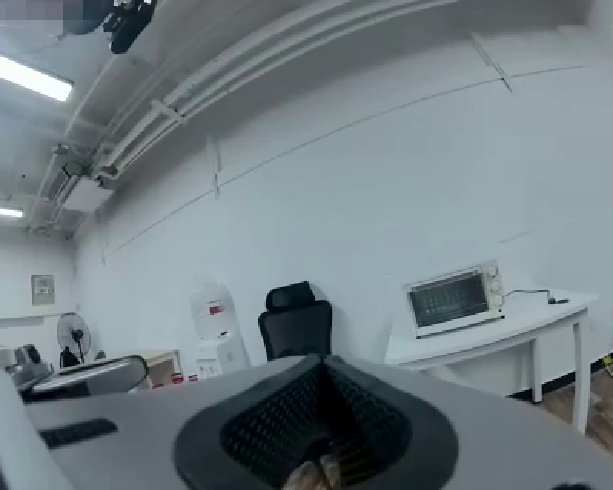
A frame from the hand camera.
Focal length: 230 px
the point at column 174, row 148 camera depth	242 cm
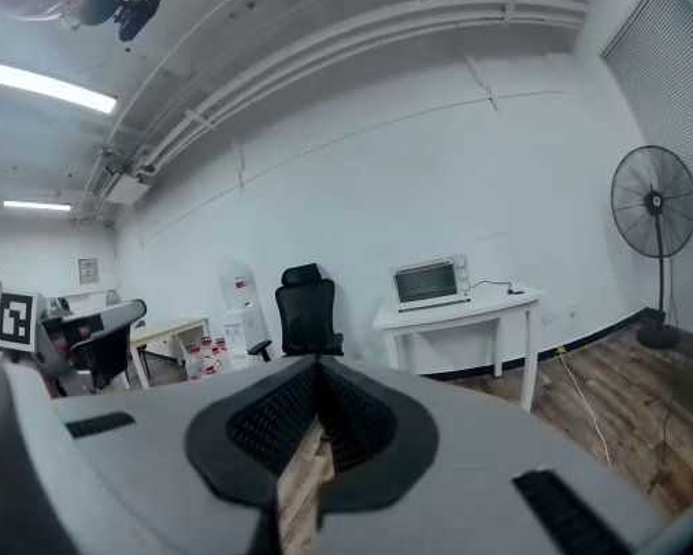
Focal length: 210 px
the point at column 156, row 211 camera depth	240 cm
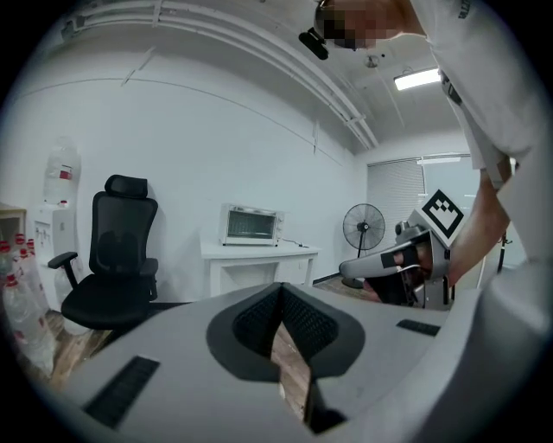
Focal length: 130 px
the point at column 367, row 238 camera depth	203 cm
